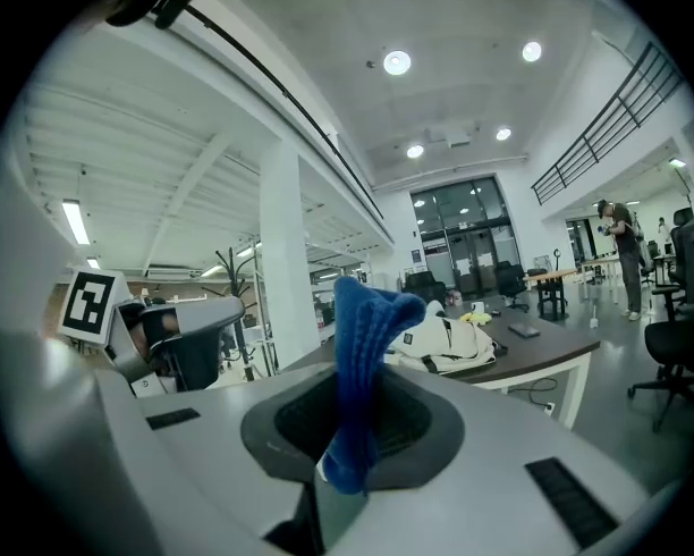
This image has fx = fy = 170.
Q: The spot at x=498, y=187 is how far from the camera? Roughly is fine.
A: 4.4 meters
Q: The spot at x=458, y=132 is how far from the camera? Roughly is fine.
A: 3.5 meters
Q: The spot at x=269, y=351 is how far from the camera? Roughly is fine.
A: 1.6 meters
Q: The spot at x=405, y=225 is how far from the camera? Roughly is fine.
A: 5.9 meters
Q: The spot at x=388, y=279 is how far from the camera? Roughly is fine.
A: 6.2 meters
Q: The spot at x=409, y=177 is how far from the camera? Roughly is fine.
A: 5.3 meters
